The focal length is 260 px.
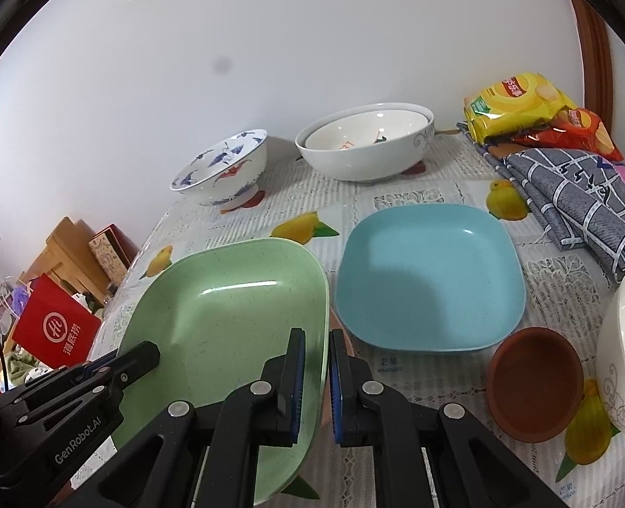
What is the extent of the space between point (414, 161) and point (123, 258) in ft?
2.635

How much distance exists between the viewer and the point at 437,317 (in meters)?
0.175

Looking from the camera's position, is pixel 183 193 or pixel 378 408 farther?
pixel 183 193

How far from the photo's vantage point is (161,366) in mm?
148

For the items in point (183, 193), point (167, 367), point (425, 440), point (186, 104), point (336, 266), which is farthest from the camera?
point (186, 104)

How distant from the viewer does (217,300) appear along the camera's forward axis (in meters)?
0.172

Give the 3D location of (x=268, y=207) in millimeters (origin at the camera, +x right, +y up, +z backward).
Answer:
(-63, 66, -370)

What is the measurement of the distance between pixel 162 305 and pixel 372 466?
0.181m

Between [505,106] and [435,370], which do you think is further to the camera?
[505,106]

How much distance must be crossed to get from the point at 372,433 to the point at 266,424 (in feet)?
0.099

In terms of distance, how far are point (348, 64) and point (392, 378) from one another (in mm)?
440

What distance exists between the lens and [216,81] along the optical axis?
0.383 m

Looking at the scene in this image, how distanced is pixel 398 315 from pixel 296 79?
1.321 feet

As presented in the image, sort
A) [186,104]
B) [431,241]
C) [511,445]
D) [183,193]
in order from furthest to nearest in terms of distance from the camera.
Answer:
1. [186,104]
2. [183,193]
3. [431,241]
4. [511,445]

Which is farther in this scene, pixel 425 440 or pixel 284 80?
pixel 284 80

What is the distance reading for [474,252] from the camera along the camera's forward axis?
0.643ft

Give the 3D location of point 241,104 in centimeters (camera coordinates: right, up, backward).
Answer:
(-13.0, 27.2, -41.5)

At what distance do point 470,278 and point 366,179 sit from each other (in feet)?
0.584

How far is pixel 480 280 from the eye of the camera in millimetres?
180

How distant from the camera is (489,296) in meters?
0.167

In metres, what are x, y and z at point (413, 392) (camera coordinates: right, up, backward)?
(0.066, -0.090, -0.147)

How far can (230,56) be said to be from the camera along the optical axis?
35.0cm

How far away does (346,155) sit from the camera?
27.7 cm
